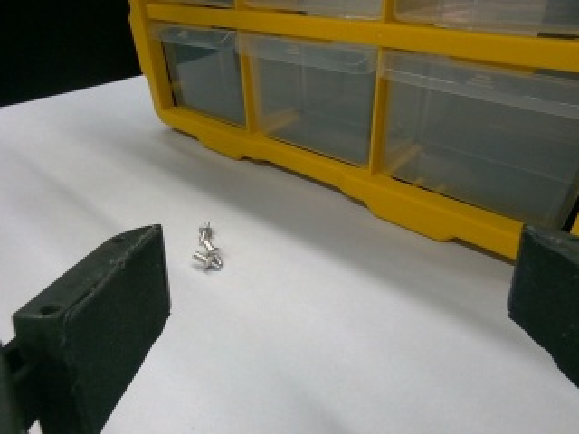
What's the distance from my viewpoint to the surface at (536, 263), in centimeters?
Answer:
8.7 centimeters.
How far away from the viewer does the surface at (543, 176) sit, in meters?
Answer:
0.196 meters.
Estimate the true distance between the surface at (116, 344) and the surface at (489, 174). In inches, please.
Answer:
8.2 inches.
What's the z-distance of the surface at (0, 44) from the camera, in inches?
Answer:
37.8 inches.
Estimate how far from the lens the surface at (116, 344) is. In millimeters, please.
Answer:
74 millimeters.
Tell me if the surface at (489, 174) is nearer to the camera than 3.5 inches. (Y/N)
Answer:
N.
